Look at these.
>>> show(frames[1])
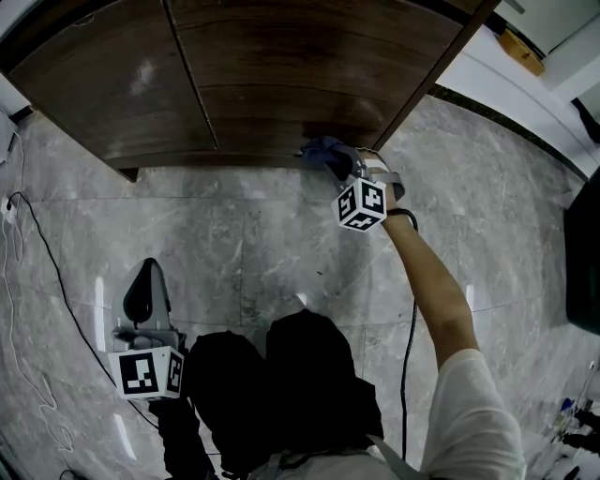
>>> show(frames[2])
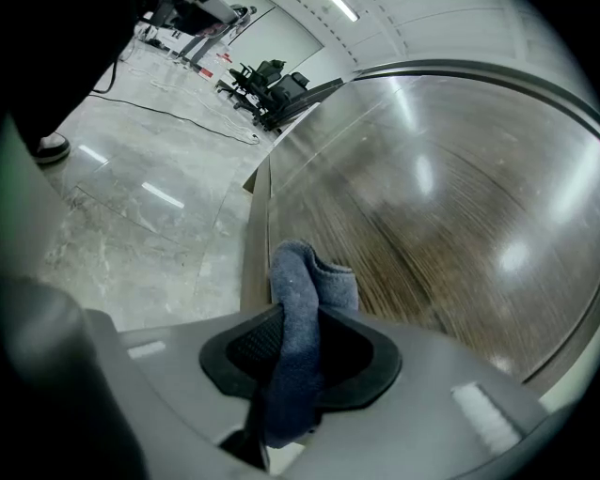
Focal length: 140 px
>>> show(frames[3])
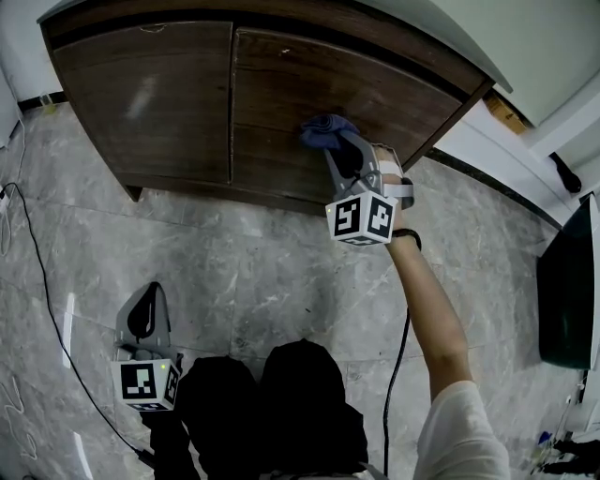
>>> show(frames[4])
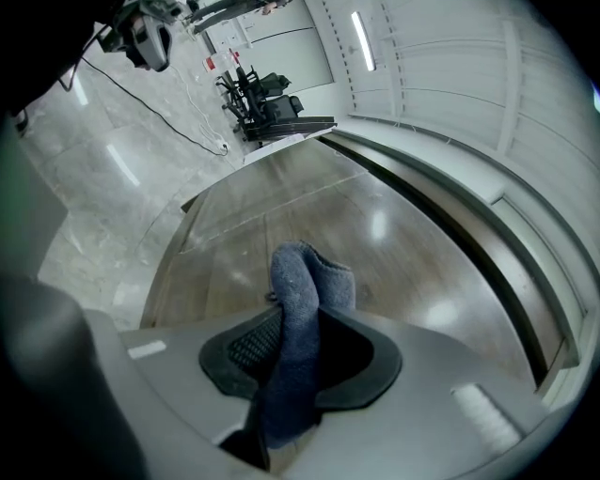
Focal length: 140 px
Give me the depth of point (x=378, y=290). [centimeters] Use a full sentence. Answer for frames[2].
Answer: From where the picture was taken, point (x=378, y=290) is about 8.5 cm away.
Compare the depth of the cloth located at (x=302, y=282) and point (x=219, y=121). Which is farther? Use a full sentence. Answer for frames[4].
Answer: Of the pair the cloth located at (x=302, y=282) and point (x=219, y=121), the one farther out is point (x=219, y=121).
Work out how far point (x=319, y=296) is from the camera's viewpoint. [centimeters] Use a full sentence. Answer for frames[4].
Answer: Point (x=319, y=296) appears at a camera distance of 10.6 cm.
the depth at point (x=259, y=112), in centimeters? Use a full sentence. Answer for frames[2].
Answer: Along the camera's viewing axis, point (x=259, y=112) is 163.2 cm out.
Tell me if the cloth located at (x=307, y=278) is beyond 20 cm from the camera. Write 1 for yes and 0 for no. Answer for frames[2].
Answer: 0
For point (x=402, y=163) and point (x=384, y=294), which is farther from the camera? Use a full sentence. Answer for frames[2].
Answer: Given point (x=402, y=163) and point (x=384, y=294), the farther one from the lens is point (x=402, y=163).
